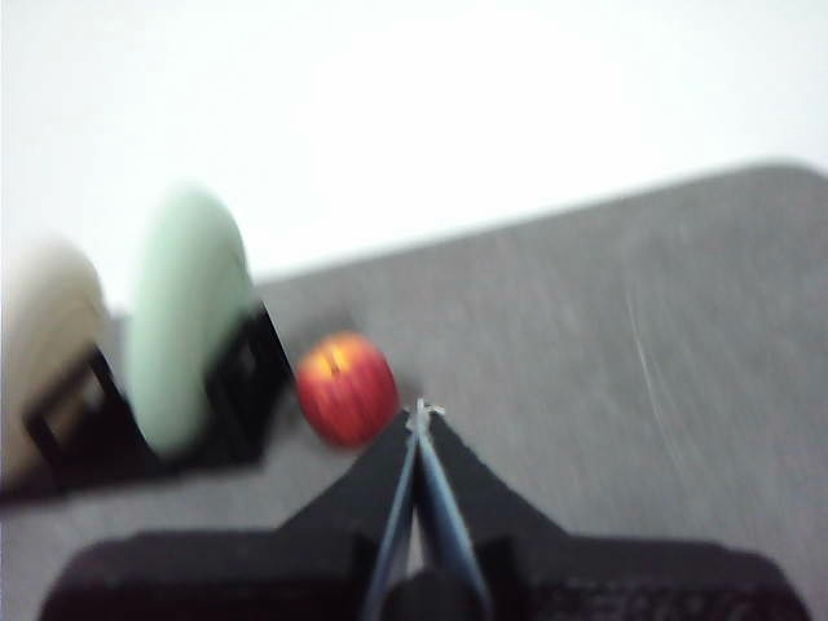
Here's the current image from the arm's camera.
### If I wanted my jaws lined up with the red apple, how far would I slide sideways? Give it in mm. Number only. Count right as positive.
-51

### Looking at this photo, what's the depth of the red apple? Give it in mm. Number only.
406

